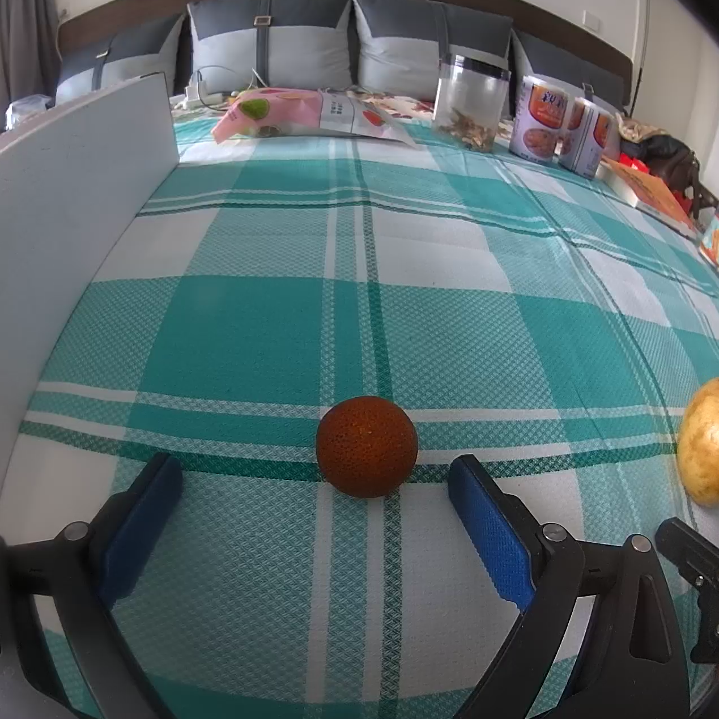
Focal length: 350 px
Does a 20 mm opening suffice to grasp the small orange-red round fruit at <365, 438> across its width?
No
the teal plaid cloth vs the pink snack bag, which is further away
The pink snack bag
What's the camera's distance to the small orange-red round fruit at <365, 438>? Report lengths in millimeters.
Approx. 96 mm
